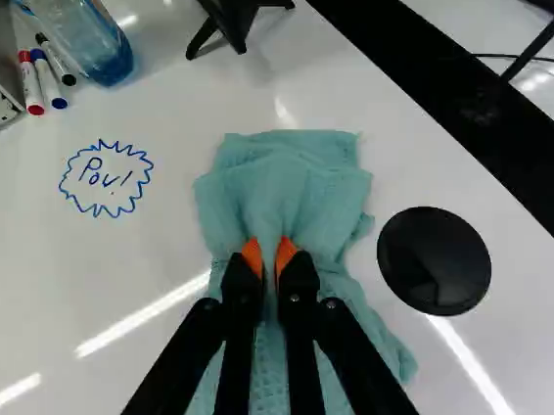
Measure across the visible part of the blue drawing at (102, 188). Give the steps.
Actual size ≈ 8.5 cm
Opposite edges: (93, 215), (119, 143)
Size in pixels = √((119 − 93)² + (215 − 143)²) = 77 px
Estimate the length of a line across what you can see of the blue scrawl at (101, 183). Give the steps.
Actual size ≈ 7.8 cm
Opposite edges: (86, 211), (121, 148)
Size in pixels = √((121 − 86)² + (211 − 148)²) = 72 px
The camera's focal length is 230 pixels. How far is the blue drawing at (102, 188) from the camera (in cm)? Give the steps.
Distance = focal length × actual size / size in pixels = 230 × 8.5 / 77 = 25.4 cm
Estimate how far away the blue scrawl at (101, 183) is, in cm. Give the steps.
Distance = focal length × actual size / size in pixels = 230 × 7.8 / 72 = 24.9 cm
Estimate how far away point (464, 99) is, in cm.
24.4
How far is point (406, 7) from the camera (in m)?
0.278
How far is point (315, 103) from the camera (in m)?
0.256
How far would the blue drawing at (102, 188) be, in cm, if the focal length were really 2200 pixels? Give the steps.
Distance = focal length × actual size / size in pixels = 2200 × 8.5 / 77 = 242.9 cm
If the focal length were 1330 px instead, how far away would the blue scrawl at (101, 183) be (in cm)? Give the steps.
Distance = focal length × actual size / size in pixels = 1330 × 7.8 / 72 = 144.1 cm
